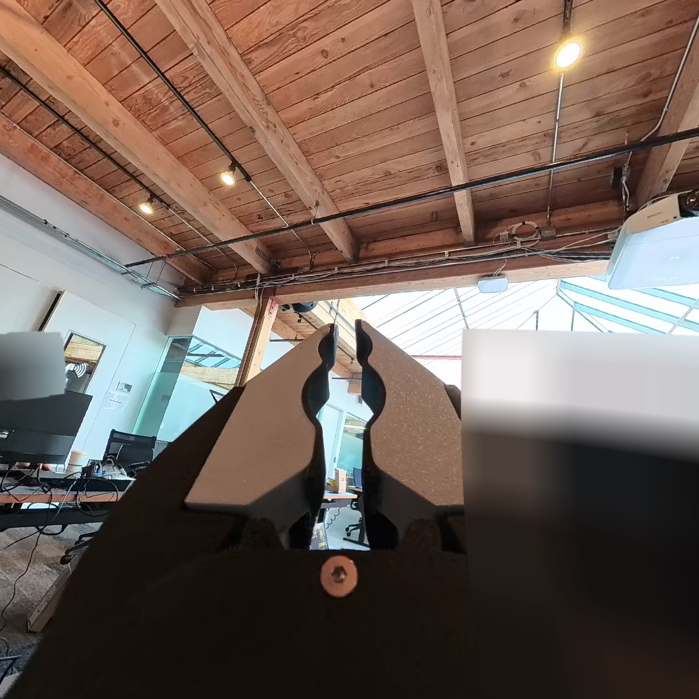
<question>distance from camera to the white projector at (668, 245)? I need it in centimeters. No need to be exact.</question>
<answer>About 186 centimeters.</answer>
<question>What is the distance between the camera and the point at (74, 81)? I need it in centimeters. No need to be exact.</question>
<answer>The point at (74, 81) sits about 232 centimeters away.</answer>
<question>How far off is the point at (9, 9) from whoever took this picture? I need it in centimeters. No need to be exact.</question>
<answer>About 203 centimeters from the camera.</answer>
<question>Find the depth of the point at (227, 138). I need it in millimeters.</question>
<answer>2707 millimeters or so.</answer>
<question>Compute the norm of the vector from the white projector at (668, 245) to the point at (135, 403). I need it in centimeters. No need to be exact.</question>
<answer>~570 centimeters</answer>
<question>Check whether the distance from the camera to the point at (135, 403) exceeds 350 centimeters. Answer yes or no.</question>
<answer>Yes</answer>
